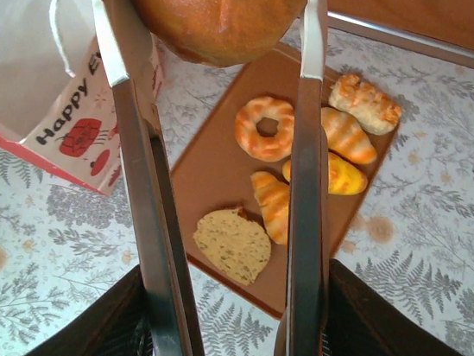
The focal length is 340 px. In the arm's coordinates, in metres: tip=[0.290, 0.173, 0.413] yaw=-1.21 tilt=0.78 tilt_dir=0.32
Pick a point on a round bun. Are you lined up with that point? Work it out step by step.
Round bun: pixel (211, 19)
Spot straight below the gripper: (223, 274)
Error right in the image ≈ -0.007 m
Error up in the image ≈ 0.085 m
Image right, in the arm's axes = (cos(yaw), sin(yaw)) = (cos(-1.21), sin(-1.21)) = (0.353, -0.936)
Image up, in the arm's axes = (-sin(yaw), cos(yaw)) = (0.936, 0.353)
Move = error right × image right + error up × image up = -0.007 × (0.353, -0.936) + 0.085 × (0.936, 0.353) = (0.077, 0.037) m
Target = tip + move = (0.290, 0.173) + (0.077, 0.037) = (0.367, 0.210) m
Length of the move = √(0.077² + 0.037²) = 0.085 m
Lined up (within 0.02 m)? 0.085 ≥ 0.02, so no
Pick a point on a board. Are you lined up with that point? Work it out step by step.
Board: pixel (211, 187)
Spot straight below the gripper: (223, 274)
Error right in the image ≈ -0.019 m
Error up in the image ≈ 0.125 m
Image right, in the arm's axes = (cos(yaw), sin(yaw)) = (cos(-1.21), sin(-1.21)) = (0.353, -0.936)
Image up, in the arm's axes = (-sin(yaw), cos(yaw)) = (0.936, 0.353)
Move = error right × image right + error up × image up = -0.019 × (0.353, -0.936) + 0.125 × (0.936, 0.353) = (0.110, 0.062) m
Target = tip + move = (0.290, 0.173) + (0.110, 0.062) = (0.400, 0.235) m
Length of the move = √(0.110² + 0.062²) = 0.126 m
Lined up (within 0.02 m)? 0.126 ≥ 0.02, so no
